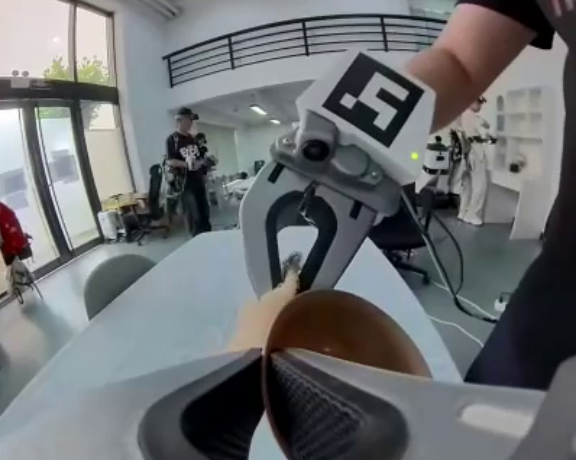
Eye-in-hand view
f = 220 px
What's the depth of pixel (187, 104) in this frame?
approx. 4.04 m
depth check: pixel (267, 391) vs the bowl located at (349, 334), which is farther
the bowl located at (349, 334)
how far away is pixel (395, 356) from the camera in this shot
approx. 0.13 m
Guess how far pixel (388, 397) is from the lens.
approx. 0.05 m
